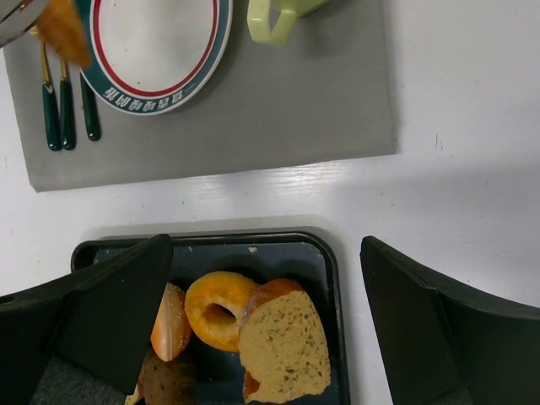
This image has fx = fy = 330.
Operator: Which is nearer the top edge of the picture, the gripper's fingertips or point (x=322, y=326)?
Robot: The gripper's fingertips
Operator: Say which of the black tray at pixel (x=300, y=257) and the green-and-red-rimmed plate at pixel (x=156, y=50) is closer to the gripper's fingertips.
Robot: The black tray
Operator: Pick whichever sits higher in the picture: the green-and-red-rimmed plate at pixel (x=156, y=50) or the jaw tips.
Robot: The green-and-red-rimmed plate at pixel (x=156, y=50)
